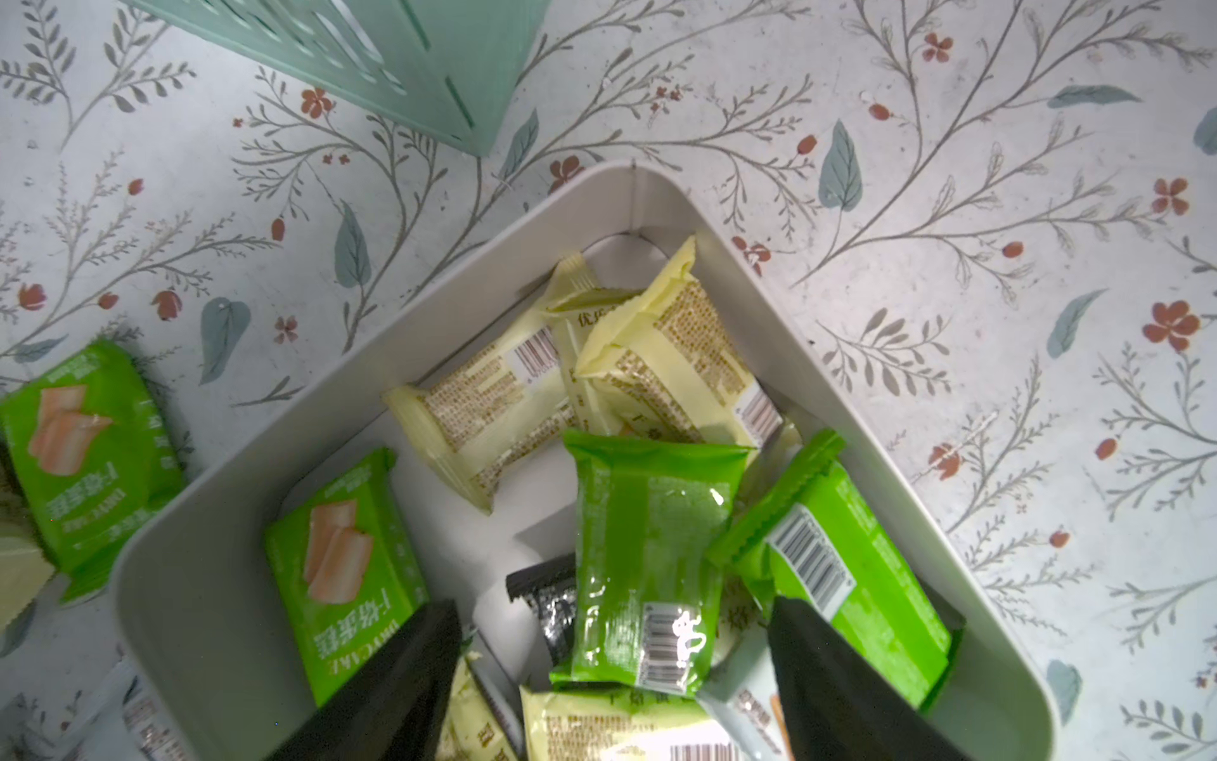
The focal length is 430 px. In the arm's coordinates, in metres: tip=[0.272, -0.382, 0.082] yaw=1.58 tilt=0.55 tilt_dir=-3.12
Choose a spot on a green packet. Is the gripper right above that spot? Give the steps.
Green packet: at (648, 527)
Where the gripper would land: (608, 572)
Offset right in the picture ≈ 0.011 m
Offset up in the picture ≈ 0.013 m
Picture right, in the arm's axes = (cos(yaw), sin(yaw)) = (cos(1.58), sin(1.58)) = (-0.009, 1.000)
Picture up, in the arm's axes = (-sin(yaw), cos(yaw)) = (-1.000, -0.009)
Move = offset right × picture right + offset up × picture up = 0.011 × (-0.009, 1.000) + 0.013 × (-1.000, -0.009) = (-0.013, 0.011) m
Target = tip + move = (0.272, -0.382) + (-0.013, 0.011) = (0.259, -0.371) m
Length of the move = √((-0.013)² + 0.011²) = 0.017 m
Lined up (within 0.02 m)? 0.017 < 0.02, so yes
